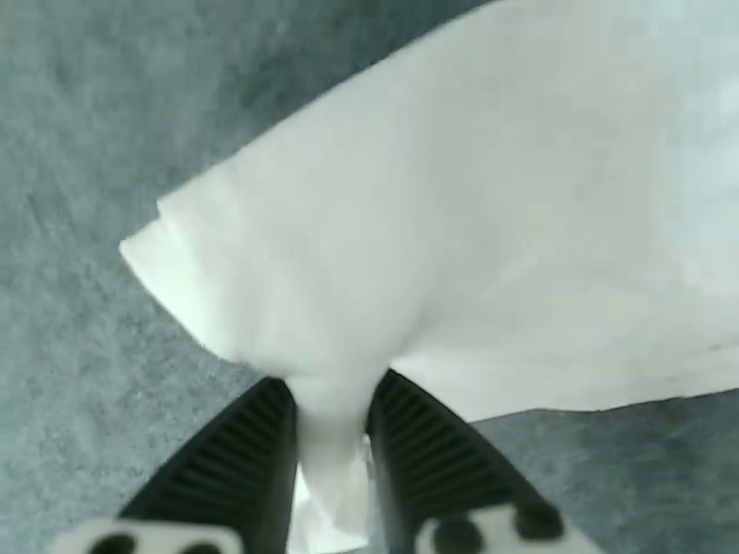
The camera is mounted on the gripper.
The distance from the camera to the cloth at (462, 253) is 17 centimeters.
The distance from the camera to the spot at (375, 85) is 16 centimeters.
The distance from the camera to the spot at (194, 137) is 17 centimeters.
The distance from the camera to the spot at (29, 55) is 16 centimeters.
